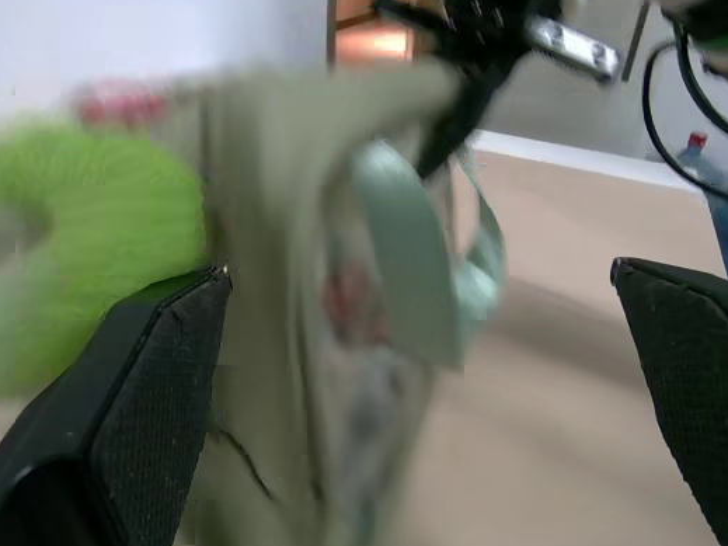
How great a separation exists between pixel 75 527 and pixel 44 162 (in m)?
0.059

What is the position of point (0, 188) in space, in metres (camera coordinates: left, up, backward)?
(0.059, 0.014, -0.090)

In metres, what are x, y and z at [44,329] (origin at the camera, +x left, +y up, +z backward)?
(0.046, -0.008, -0.081)

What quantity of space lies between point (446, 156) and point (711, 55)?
0.197 meters

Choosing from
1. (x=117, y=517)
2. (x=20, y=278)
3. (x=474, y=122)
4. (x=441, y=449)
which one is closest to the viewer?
(x=117, y=517)

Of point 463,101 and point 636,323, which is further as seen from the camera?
point 463,101

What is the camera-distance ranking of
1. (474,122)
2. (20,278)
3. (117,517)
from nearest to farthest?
(117,517), (20,278), (474,122)

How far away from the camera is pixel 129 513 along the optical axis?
64 millimetres

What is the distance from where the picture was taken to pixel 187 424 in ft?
0.262

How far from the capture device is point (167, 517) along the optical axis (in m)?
0.073

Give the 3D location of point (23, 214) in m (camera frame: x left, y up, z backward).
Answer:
(0.055, 0.010, -0.090)

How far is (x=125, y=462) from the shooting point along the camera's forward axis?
0.063 meters

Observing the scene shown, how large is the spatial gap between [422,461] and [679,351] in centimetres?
26.6

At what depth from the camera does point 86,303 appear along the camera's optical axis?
0.271 ft

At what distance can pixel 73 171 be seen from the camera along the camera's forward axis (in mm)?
91

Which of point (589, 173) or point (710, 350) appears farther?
point (589, 173)

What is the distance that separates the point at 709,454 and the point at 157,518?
72 mm

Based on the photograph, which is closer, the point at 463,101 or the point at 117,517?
the point at 117,517

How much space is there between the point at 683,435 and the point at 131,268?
0.282 ft

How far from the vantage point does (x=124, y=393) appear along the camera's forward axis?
0.207ft

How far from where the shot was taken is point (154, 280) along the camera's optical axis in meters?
0.089

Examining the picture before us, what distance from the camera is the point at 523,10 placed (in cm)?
24.5
